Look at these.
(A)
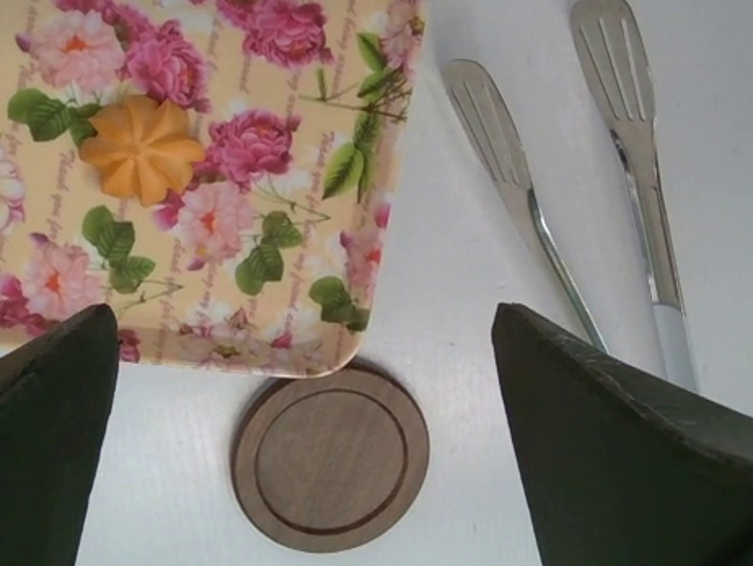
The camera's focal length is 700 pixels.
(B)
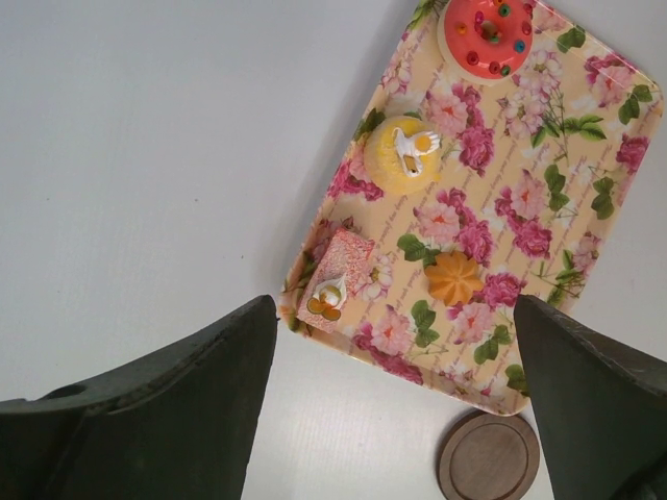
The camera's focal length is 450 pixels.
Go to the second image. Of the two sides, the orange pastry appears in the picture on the right.
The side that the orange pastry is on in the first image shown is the left.
